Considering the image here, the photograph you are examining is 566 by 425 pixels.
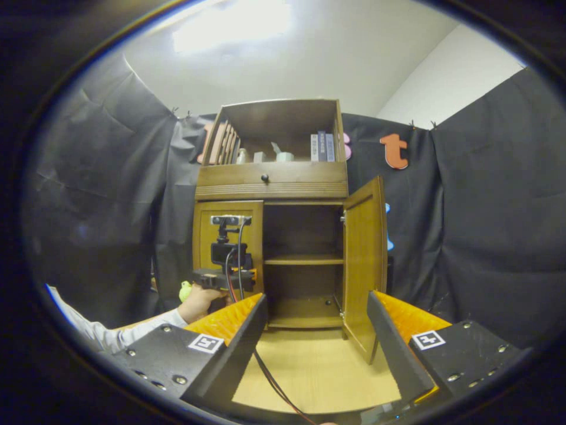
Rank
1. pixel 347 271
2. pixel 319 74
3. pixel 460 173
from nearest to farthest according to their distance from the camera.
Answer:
pixel 347 271
pixel 460 173
pixel 319 74

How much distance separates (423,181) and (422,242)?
0.444 meters

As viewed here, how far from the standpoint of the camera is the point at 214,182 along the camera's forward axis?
65.7 centimetres

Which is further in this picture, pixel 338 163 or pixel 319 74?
pixel 319 74

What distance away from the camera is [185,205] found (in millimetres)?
946

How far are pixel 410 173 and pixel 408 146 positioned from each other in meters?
0.266

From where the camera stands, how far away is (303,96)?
2.079 m

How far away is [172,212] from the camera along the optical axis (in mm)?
917

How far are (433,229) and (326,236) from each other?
2.203 feet

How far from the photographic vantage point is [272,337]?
0.589 m

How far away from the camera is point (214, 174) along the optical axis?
66.3cm

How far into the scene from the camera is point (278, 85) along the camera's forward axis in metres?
1.877

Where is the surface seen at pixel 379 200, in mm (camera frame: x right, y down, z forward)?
(187, -27, 332)

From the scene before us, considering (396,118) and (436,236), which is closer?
(436,236)

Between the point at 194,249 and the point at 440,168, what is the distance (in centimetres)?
148.8

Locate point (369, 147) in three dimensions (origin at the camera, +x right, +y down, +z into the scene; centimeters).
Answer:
(54.4, -48.8, 105.8)

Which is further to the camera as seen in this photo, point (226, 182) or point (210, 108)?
point (210, 108)

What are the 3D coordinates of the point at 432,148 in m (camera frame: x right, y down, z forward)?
(1.050, -0.550, 0.971)

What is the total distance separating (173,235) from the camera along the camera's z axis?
89.6 centimetres

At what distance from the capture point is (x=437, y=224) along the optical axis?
859 mm

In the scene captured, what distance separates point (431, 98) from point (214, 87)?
243.9 cm

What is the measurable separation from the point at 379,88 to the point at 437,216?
6.844ft

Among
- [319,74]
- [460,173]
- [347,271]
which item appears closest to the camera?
[347,271]
